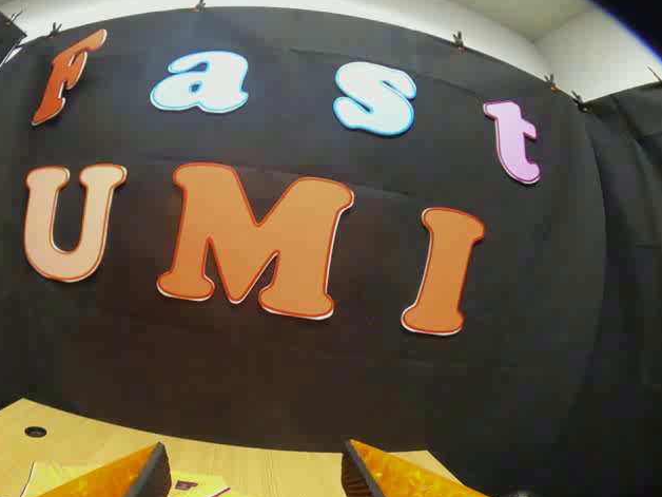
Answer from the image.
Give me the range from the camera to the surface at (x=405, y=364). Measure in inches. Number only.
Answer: 28.2
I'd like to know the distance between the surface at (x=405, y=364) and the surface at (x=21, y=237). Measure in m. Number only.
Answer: 0.968
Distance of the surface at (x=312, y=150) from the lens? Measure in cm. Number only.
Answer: 70.1
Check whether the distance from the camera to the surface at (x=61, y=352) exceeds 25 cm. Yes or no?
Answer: Yes
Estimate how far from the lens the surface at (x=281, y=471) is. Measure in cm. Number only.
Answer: 54.3
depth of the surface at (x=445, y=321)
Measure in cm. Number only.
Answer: 73.9
